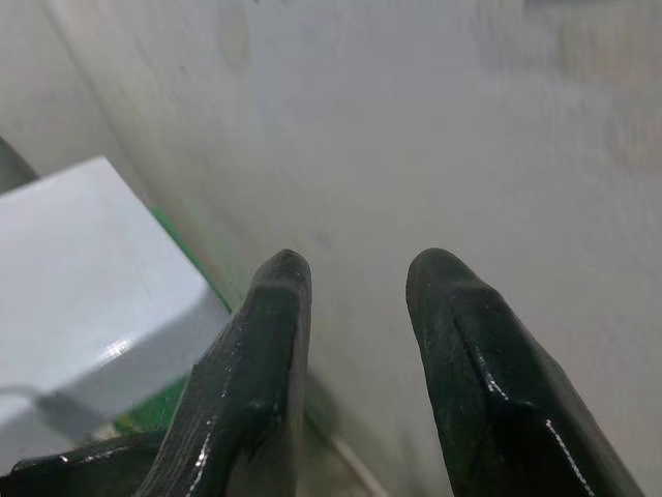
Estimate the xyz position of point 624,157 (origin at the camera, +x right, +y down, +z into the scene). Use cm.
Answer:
(8.9, -2.7, 12.8)

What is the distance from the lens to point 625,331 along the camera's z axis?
0.533ft

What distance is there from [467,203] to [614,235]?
0.212ft

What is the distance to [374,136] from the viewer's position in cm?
22.9

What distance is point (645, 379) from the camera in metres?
0.166

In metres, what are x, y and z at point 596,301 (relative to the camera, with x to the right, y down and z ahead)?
(0.104, 0.022, 0.166)

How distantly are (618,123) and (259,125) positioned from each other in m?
0.286

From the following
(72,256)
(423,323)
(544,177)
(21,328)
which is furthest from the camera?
(72,256)

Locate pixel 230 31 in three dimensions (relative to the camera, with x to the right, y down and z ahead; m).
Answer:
(-0.076, -0.161, 0.313)

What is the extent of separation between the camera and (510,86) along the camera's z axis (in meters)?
0.147

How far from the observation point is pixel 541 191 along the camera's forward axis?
15.9cm

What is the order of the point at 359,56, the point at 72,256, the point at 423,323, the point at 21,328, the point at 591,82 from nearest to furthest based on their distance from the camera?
1. the point at 423,323
2. the point at 591,82
3. the point at 359,56
4. the point at 21,328
5. the point at 72,256

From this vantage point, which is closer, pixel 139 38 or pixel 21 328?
pixel 21 328

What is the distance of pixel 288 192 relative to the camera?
38.8cm

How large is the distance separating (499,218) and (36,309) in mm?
297

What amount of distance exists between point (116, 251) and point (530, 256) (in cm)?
30.1

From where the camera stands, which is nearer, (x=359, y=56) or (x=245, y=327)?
(x=245, y=327)

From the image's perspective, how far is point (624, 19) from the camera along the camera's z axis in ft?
0.360

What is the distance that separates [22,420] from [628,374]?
0.294 metres

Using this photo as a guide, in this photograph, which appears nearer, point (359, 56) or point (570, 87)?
point (570, 87)

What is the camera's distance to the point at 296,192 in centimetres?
37.1

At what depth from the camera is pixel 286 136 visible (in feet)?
1.066

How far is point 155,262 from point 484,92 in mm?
246
